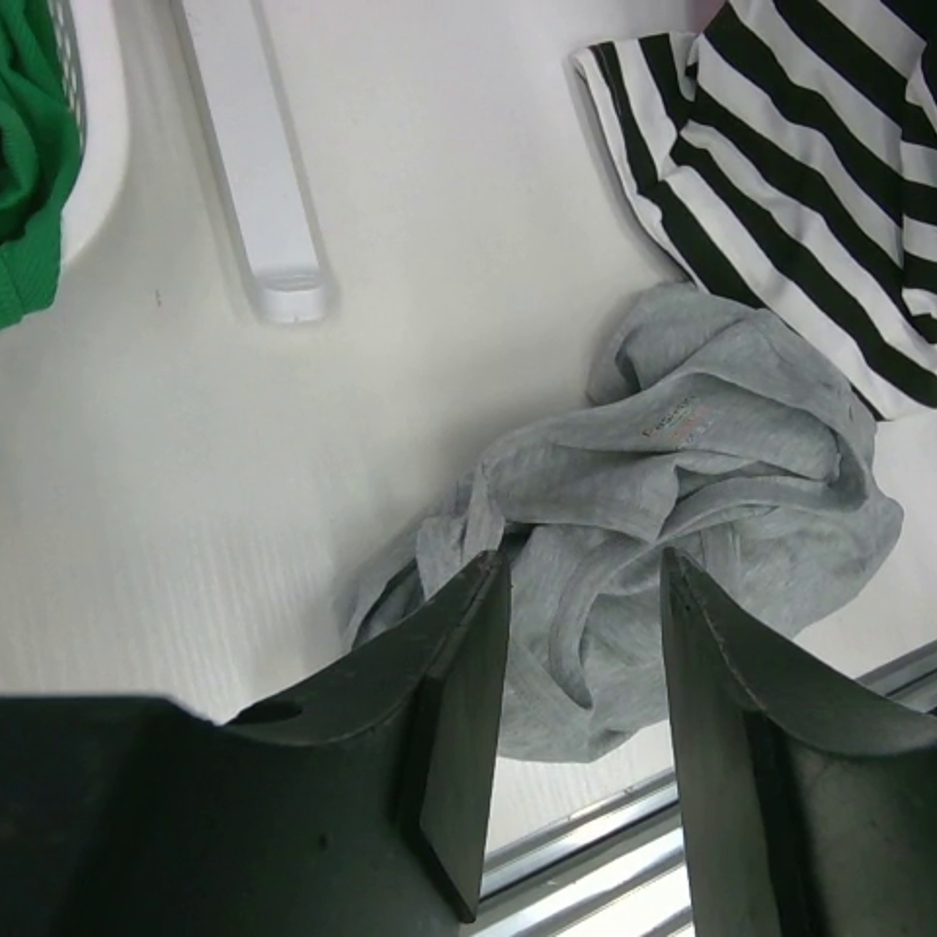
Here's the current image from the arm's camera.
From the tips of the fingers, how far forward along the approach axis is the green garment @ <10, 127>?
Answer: About 135 millimetres.
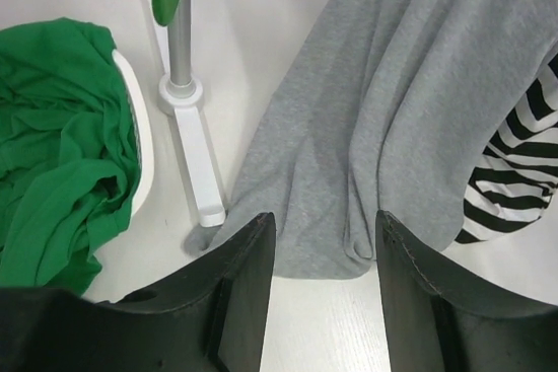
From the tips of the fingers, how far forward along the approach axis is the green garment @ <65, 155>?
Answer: About 174 millimetres.
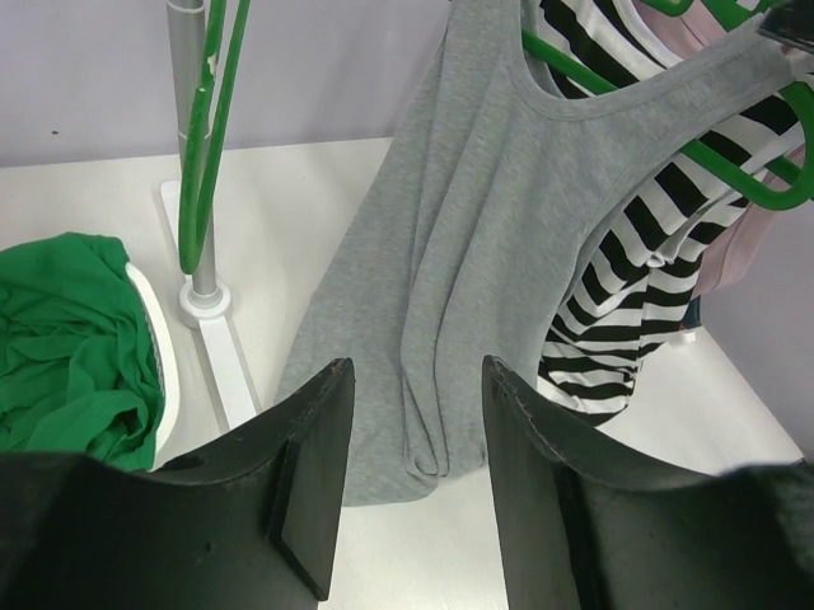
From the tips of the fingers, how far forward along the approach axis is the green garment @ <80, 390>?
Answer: About 130 millimetres.
